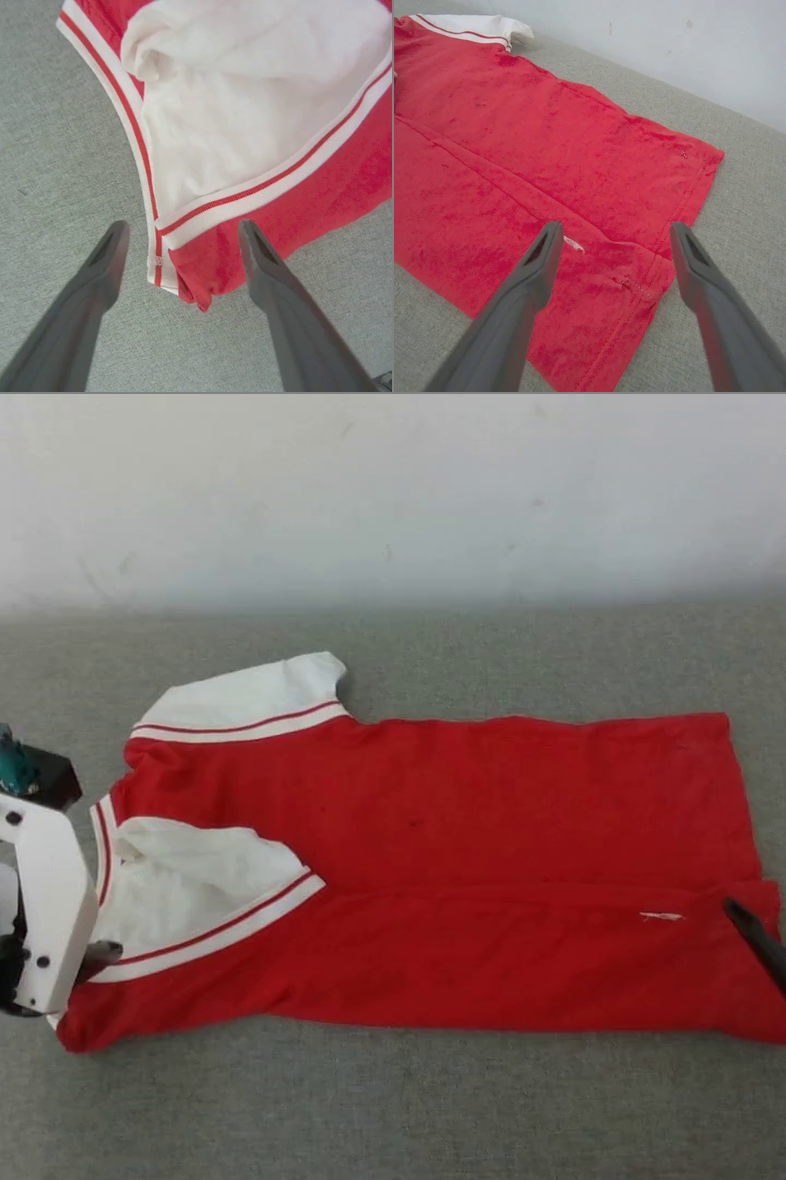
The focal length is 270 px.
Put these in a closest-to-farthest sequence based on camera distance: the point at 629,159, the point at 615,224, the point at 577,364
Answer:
the point at 577,364 < the point at 615,224 < the point at 629,159

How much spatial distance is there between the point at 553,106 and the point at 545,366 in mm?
229

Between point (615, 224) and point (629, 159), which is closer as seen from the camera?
point (615, 224)

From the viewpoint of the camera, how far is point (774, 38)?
32.9 centimetres

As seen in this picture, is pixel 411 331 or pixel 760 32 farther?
pixel 760 32

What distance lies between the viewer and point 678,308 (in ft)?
0.585

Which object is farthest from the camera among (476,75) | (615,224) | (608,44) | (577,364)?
(608,44)

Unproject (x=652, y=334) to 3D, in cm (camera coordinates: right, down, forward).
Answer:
(4.0, 9.0, 17.1)

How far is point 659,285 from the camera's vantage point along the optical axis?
0.597ft

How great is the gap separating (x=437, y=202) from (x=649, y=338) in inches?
7.11

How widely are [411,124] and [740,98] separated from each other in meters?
0.441

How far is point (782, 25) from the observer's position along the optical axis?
12.39 inches

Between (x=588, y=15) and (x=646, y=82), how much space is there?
201 millimetres

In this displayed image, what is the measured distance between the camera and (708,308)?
68 mm

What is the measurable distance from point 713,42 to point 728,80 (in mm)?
63

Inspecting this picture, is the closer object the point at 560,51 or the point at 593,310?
the point at 593,310

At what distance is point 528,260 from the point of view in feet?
0.294

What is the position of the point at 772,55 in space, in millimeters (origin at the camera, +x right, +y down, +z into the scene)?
(254, -197, 344)

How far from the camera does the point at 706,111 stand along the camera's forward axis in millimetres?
313

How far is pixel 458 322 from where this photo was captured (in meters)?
0.176

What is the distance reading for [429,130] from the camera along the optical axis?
252 millimetres

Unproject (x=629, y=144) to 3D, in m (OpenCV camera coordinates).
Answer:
(0.038, -0.049, 0.258)
